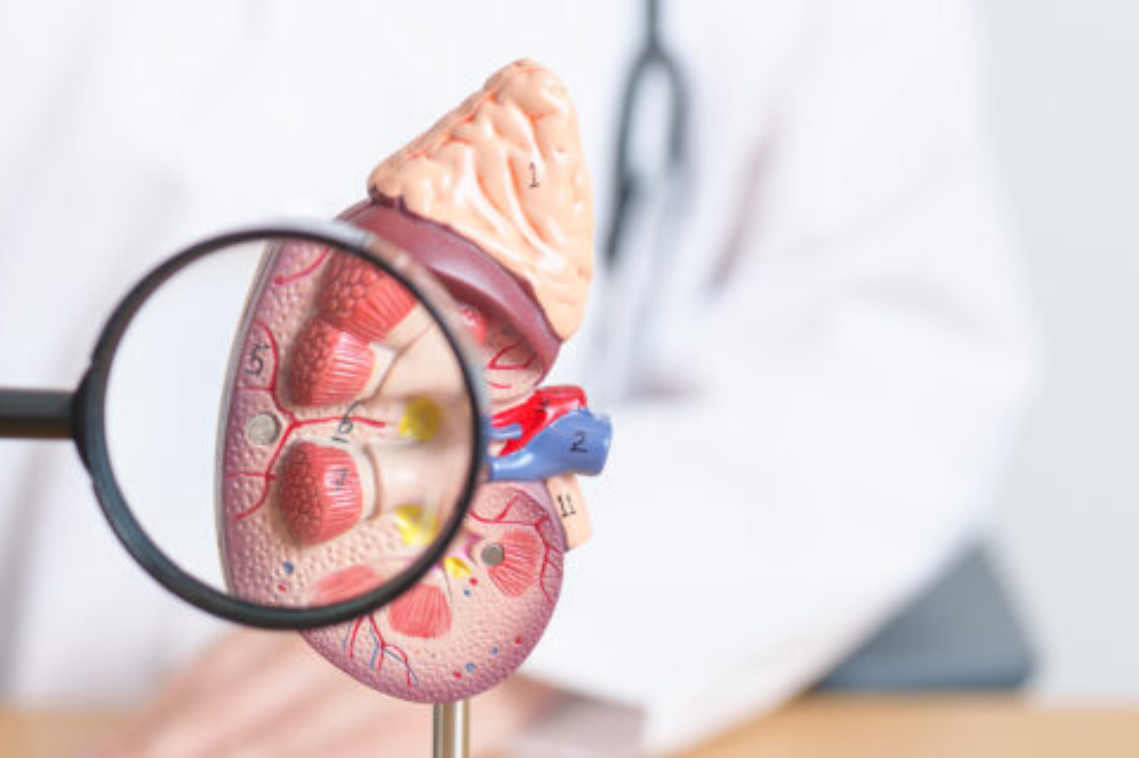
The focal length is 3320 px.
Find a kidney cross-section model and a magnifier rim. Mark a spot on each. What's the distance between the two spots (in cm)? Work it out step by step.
Kidney cross-section model: pixel (401, 399), depth: about 79.0 cm
Magnifier rim: pixel (119, 500), depth: about 81.1 cm
Gap in the image plane: about 7.2 cm
Depth gap = 81.1 - 79.0 = 2.1 cm
Total distance = sqrt(gap in the image plane^2 + depth gap^2) = sqrt(7.2^2 + 2.1^2) = 7.5 cm
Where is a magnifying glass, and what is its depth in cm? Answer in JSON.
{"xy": [273, 422], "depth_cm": 81.2}
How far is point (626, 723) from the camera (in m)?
1.157
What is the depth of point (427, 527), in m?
0.787
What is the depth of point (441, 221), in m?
0.804
